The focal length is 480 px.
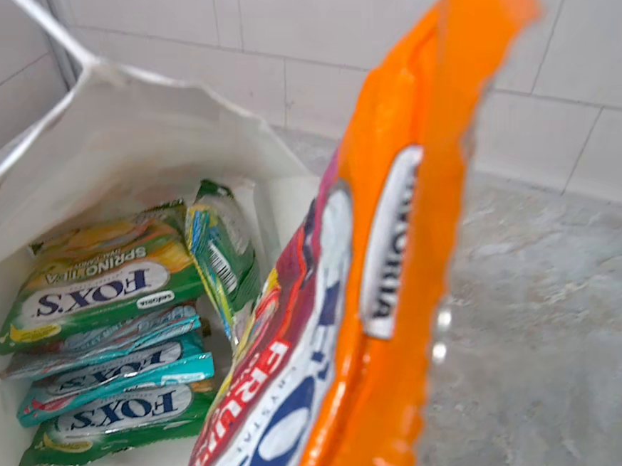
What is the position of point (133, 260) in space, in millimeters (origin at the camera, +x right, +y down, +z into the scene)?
(-110, 15, 283)

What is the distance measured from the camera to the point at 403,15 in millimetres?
550

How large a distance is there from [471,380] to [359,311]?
364 mm

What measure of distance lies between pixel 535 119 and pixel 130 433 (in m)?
0.475

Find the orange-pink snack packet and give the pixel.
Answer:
(362, 363)

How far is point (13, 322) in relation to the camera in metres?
0.256

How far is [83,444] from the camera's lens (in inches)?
10.67

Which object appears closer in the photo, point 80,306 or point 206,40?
point 80,306

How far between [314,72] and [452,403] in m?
0.401

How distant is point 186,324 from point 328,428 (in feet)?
0.767

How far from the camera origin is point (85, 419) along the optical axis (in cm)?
27.3

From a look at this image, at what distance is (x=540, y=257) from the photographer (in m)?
0.492

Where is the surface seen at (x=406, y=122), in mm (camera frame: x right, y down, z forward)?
(12, -14, 76)

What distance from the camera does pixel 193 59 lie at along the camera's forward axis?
70.2 cm

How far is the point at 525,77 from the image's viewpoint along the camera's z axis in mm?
534

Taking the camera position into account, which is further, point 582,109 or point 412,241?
point 582,109

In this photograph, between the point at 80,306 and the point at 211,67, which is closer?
the point at 80,306

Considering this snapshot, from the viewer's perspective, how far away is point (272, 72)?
2.148 ft
